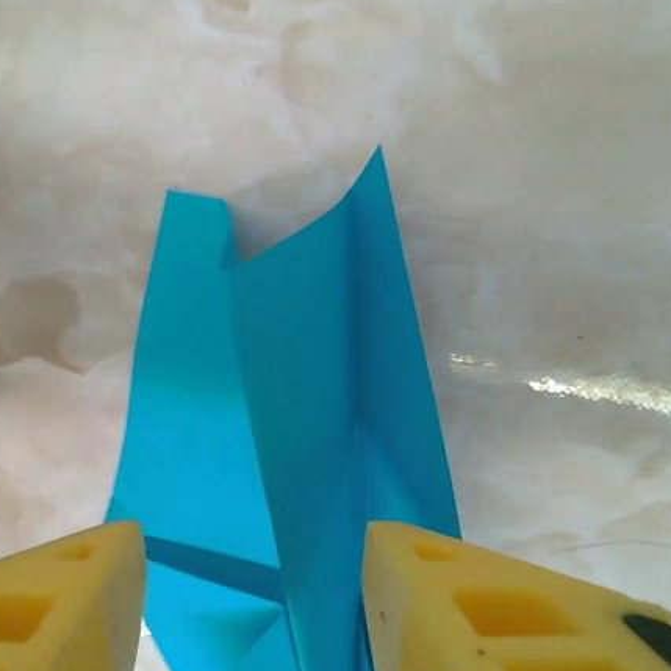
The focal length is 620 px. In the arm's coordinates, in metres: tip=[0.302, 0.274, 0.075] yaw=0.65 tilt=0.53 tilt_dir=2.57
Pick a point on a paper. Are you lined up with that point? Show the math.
Paper: pixel (246, 518)
Spot straight below the gripper: (307, 464)
Error right in the image ≈ -0.015 m
Error up in the image ≈ -0.014 m
Image right, in the arm's axes = (cos(yaw), sin(yaw)) = (cos(0.65), sin(0.65)) = (0.796, 0.605)
Image up, in the arm's axes = (-sin(yaw), cos(yaw)) = (-0.605, 0.796)
Move = error right × image right + error up × image up = -0.015 × (0.796, 0.605) + (-0.014) × (-0.605, 0.796) = (-0.003, -0.020) m
Target = tip + move = (0.302, 0.274) + (-0.003, -0.020) = (0.299, 0.254) m
Length of the move = √((-0.003)² + (-0.020)²) = 0.02022 m
Lined up (within 0.02 m)? 0.02022 ≥ 0.02, so no
